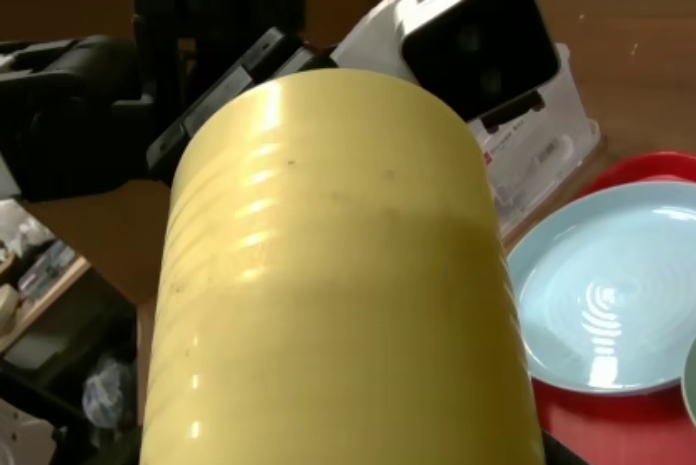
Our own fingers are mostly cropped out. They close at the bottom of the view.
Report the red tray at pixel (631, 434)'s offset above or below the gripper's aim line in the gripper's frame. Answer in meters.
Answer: down by 0.162 m
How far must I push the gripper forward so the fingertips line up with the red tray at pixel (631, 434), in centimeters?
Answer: approx. 18.0 cm
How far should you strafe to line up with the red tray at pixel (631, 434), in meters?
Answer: right by 0.178 m
